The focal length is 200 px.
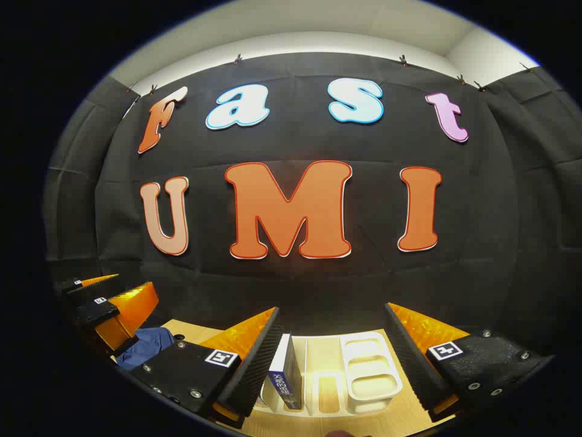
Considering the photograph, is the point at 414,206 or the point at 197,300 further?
the point at 197,300

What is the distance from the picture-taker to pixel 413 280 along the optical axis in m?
0.518

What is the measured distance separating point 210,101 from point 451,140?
3.056 ft

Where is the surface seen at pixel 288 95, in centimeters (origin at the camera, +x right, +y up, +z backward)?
(-3.2, 47.2, -53.7)

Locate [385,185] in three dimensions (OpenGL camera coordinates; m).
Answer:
(0.271, 0.111, -0.506)

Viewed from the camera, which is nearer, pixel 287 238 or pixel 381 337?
pixel 381 337

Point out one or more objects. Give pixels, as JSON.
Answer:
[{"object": "bookshelf", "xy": [369, 370]}]

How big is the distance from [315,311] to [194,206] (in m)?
0.551

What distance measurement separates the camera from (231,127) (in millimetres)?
556

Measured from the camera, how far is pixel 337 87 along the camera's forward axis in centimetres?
52.0

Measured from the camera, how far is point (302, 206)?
0.522 m

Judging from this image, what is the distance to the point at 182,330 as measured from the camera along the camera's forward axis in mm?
605

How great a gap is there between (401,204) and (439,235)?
0.191 metres

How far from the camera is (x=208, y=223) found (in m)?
0.570

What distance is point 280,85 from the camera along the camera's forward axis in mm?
541

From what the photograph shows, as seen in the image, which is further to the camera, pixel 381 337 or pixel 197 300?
pixel 197 300

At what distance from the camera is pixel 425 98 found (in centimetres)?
48.0

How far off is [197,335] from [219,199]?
619 millimetres
